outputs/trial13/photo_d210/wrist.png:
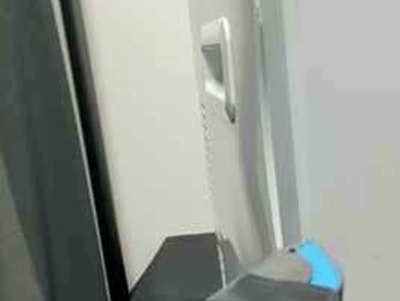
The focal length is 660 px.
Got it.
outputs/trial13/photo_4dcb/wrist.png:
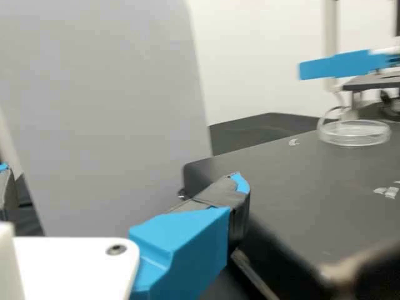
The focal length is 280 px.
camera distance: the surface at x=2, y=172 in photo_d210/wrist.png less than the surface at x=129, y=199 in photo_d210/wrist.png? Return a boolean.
True

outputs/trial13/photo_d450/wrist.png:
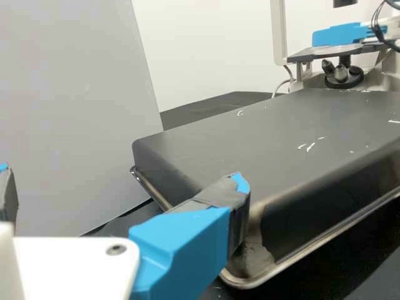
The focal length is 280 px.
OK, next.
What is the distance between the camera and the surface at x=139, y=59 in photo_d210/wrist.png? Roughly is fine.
I'd estimate 813 millimeters.

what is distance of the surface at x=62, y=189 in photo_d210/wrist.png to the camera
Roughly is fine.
About 757 millimeters from the camera.

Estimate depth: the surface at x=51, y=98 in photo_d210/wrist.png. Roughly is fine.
753 millimeters or so.

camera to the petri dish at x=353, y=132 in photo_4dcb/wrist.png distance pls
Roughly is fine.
Looks like 446 millimeters.

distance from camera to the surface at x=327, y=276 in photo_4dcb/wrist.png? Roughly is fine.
Close to 175 millimeters.

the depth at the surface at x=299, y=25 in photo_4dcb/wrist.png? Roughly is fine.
Close to 1262 millimeters.

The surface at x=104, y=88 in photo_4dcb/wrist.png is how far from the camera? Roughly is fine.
The camera is 374 millimeters from the surface at x=104, y=88 in photo_4dcb/wrist.png.

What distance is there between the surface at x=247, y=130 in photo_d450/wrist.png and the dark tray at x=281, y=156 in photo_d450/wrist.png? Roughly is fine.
My estimate is 100 millimeters.

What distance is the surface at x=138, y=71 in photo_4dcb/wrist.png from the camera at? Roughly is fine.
The surface at x=138, y=71 in photo_4dcb/wrist.png sits about 393 millimeters away.

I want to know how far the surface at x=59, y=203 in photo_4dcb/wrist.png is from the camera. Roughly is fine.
It's roughly 367 millimeters from the lens.

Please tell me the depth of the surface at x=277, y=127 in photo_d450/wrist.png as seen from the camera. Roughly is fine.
I'd estimate 358 millimeters.

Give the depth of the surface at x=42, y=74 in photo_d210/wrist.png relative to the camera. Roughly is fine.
The camera is 748 millimeters from the surface at x=42, y=74 in photo_d210/wrist.png.

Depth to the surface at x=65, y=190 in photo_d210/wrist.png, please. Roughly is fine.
Close to 759 millimeters.

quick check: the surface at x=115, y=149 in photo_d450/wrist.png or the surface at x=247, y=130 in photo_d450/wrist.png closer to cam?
The surface at x=247, y=130 in photo_d450/wrist.png is nearer the lens.

